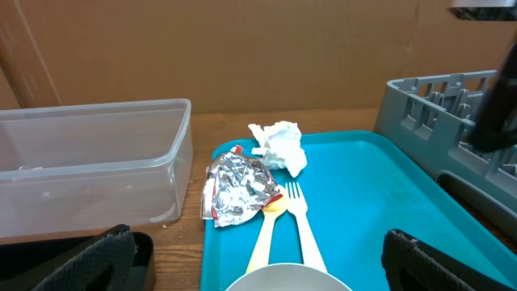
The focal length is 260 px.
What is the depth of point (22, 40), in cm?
53.9
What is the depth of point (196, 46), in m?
0.548
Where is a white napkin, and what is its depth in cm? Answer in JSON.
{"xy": [283, 153], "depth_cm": 37.2}
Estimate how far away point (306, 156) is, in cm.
43.9
